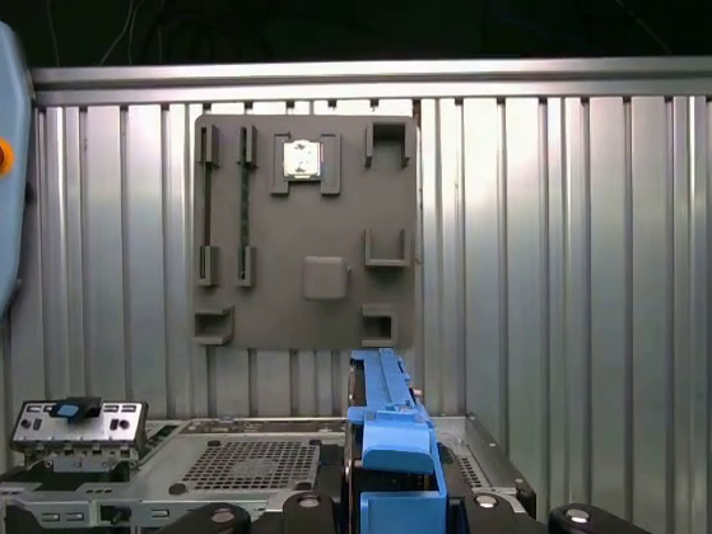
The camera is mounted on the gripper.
1. depth from camera for the disk at (390, 450)
(1) 1.5 inches (2) 2.7 inches (3) 4.9 inches
(3)
2. I need to know: is the grey plate at (307, 228) over 30 inches from the camera?
(1) No (2) Yes
(1)
3. Depth reading at pixel (409, 208)?
(1) 18.6 inches (2) 54.6 inches (3) 31.8 inches (4) 10.8 inches
(1)
4. What distance is pixel (589, 88) from the camera at?
(1) 138.0 inches (2) 18.7 inches (3) 36.4 inches (4) 70.9 inches
(2)
5. Pixel (294, 376): less than 30 inches from camera?
(1) No (2) Yes
(2)
